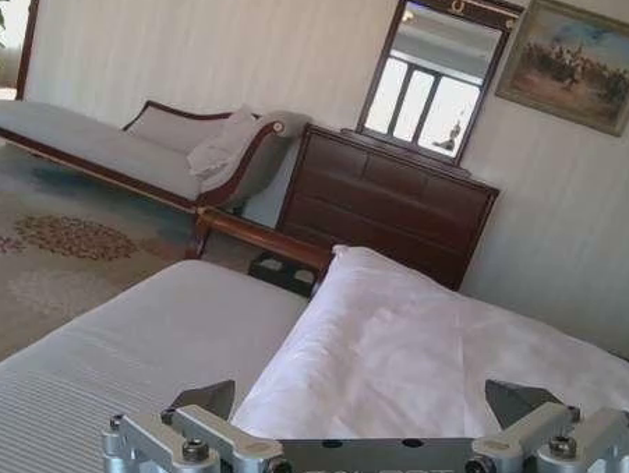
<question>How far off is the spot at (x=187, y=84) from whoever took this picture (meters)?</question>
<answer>The spot at (x=187, y=84) sits about 3.762 meters away.</answer>
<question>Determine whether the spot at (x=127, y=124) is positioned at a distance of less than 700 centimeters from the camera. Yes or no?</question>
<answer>yes</answer>
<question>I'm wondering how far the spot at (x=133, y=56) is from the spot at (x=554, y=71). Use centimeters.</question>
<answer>Somewhere around 272.1 centimeters.</answer>
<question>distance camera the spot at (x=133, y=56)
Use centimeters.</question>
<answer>379.7 centimeters, roughly.</answer>
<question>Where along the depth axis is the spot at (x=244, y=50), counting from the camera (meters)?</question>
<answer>3.656 meters from the camera.</answer>
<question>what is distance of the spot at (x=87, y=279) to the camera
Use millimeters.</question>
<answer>It's about 2375 millimeters away.</answer>
